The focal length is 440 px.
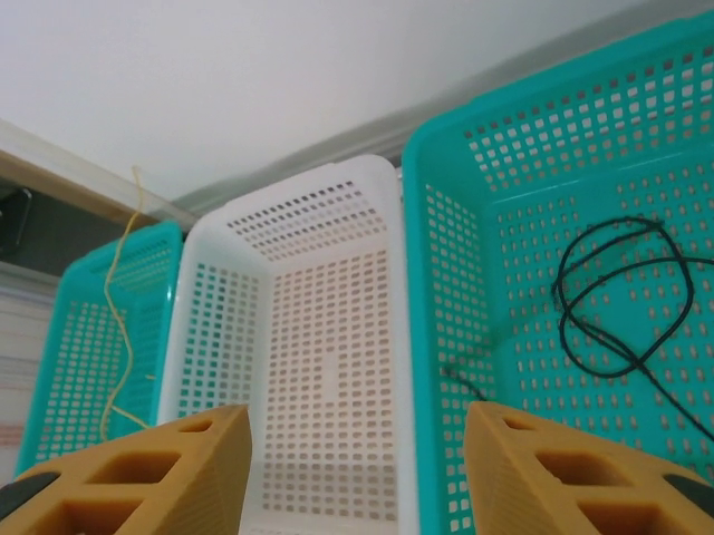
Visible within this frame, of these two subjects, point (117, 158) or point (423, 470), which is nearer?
point (423, 470)

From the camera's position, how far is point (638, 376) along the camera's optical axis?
0.315m

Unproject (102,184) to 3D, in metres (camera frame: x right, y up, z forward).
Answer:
(-0.367, 0.117, 0.635)

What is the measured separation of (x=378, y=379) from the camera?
1.381 feet

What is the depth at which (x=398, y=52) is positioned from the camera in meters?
0.412

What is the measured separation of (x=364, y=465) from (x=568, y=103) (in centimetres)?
34.8

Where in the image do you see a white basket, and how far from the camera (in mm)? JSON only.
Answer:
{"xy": [324, 334], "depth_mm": 472}

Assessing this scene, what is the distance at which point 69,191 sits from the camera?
0.638 m

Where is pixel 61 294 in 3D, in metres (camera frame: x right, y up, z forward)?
(-0.413, -0.042, 0.615)

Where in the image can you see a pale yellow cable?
(109, 287)

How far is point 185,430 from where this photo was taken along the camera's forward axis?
0.079 meters

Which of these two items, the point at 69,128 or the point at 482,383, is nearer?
the point at 482,383

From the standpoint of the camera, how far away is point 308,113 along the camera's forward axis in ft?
1.613

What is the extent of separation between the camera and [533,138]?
355 millimetres

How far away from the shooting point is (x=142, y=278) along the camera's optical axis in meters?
0.633

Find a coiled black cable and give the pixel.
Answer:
(608, 302)

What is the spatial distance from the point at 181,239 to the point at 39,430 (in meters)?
0.317

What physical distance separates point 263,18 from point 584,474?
1.338 ft

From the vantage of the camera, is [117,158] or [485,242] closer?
[485,242]

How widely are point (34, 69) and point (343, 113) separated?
0.311m
